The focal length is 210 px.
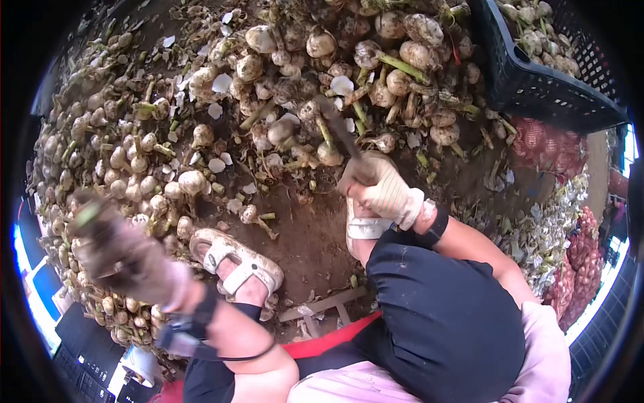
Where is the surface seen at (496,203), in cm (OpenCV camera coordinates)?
(49.4, -1.9, 45.9)

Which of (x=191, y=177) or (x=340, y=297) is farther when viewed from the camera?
(x=340, y=297)

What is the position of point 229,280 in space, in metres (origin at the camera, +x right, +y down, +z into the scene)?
(-0.220, 0.157, 0.403)

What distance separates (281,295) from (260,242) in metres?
0.180

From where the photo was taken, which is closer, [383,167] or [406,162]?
[383,167]

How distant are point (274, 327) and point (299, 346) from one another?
0.197 m

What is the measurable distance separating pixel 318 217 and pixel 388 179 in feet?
0.789

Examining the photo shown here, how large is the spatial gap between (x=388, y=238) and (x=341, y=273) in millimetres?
251

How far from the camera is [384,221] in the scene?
380 millimetres

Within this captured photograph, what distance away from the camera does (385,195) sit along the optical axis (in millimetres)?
257

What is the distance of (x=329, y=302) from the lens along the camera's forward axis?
0.542m

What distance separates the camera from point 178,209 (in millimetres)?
408

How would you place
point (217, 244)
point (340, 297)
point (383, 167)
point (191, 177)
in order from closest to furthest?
point (383, 167) < point (191, 177) < point (217, 244) < point (340, 297)

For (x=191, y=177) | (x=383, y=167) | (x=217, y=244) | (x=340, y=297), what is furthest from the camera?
(x=340, y=297)

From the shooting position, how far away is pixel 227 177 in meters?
0.414

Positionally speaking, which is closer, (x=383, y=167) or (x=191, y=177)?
(x=383, y=167)

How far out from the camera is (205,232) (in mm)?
400

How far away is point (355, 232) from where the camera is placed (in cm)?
38.8

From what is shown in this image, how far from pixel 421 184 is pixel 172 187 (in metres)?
0.565

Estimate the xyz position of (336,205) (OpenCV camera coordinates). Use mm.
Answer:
(16, -10, 465)

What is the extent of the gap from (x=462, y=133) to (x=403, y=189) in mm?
280

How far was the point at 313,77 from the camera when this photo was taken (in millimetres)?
297

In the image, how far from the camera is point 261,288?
437mm
